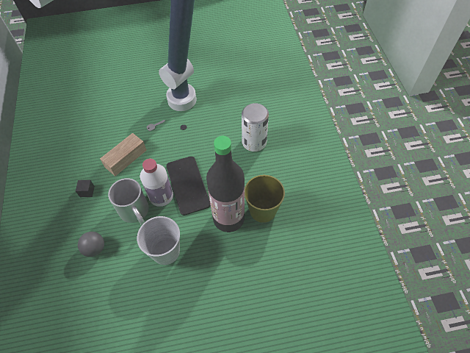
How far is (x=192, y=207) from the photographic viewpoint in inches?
37.78

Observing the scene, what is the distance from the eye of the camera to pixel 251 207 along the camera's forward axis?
877 millimetres

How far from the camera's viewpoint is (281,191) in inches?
35.25

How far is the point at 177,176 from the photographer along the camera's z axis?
1.005m

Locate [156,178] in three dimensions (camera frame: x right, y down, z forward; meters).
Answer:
(-0.174, 0.004, 0.883)

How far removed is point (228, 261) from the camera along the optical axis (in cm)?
89.5

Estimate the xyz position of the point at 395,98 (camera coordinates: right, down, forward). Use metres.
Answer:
(0.830, -0.401, 2.055)

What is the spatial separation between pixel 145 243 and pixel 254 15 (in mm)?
880

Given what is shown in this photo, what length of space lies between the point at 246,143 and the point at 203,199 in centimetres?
18.7

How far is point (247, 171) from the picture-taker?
1.018 meters

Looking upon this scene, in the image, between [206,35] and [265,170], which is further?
[206,35]

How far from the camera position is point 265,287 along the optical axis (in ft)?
2.826

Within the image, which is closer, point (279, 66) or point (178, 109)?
point (178, 109)

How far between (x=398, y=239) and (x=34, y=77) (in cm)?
147.7

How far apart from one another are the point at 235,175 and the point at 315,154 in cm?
35.6

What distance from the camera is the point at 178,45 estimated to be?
3.018 ft

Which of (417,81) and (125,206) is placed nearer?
(125,206)
